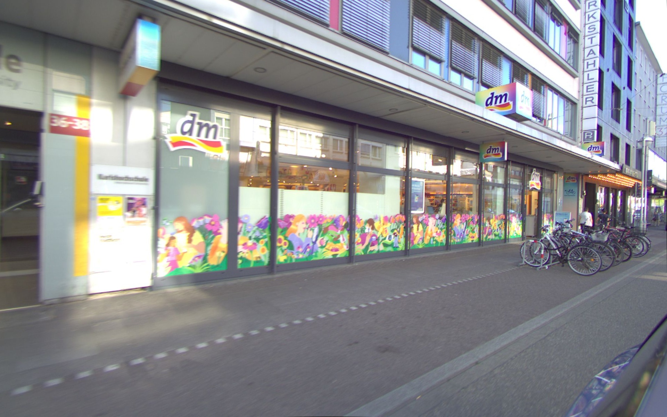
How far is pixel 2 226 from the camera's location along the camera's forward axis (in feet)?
19.0

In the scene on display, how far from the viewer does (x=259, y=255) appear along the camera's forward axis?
21.5 feet

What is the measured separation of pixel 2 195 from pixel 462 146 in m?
11.4

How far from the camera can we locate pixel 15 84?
4.25 m

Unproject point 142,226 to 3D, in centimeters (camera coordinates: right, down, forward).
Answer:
(-282, 32, 522)

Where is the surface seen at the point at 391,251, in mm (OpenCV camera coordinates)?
(1623, 1170, 8930)

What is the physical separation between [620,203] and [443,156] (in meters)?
24.3

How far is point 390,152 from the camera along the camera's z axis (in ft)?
29.6

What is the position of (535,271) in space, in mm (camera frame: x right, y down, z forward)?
(4835, 1500, 8083)

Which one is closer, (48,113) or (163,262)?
(48,113)

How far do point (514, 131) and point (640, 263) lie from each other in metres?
4.94

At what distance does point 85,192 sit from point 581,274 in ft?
32.5

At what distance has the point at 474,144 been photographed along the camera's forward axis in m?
11.2

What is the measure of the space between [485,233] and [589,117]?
12.6m

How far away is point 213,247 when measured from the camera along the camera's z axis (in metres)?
5.96

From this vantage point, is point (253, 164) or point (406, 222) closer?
point (406, 222)

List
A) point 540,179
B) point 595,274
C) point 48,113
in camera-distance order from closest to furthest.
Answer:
point 48,113, point 595,274, point 540,179

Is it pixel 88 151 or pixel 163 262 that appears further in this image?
pixel 163 262

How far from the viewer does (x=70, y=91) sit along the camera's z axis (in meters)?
4.62

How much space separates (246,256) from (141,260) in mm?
1724

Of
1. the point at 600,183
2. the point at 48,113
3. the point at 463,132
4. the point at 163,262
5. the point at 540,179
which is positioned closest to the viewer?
the point at 48,113

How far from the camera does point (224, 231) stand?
607 centimetres

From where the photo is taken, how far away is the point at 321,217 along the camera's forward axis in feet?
24.5
